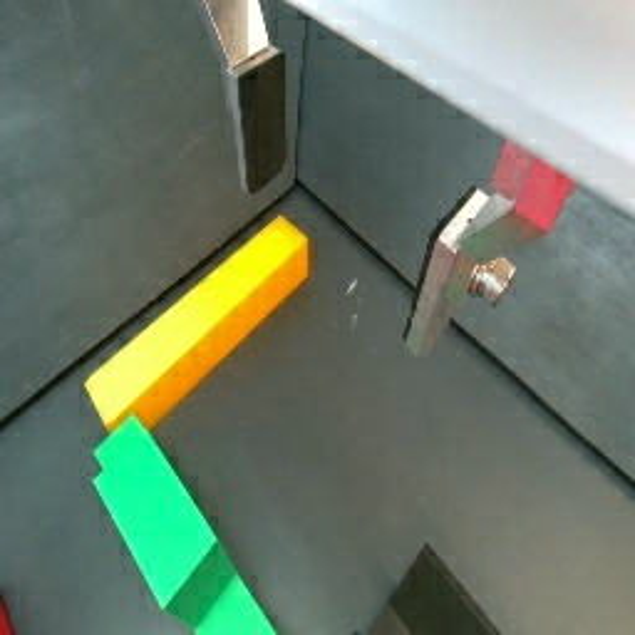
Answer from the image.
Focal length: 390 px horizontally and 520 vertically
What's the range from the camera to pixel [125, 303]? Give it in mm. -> 345 mm.
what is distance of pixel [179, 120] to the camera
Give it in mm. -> 363 mm.
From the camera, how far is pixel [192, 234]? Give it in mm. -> 375 mm.
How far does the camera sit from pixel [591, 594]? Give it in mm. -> 256 mm.
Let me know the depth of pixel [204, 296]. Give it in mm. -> 323 mm.
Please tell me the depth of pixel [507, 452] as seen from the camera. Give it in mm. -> 301 mm.
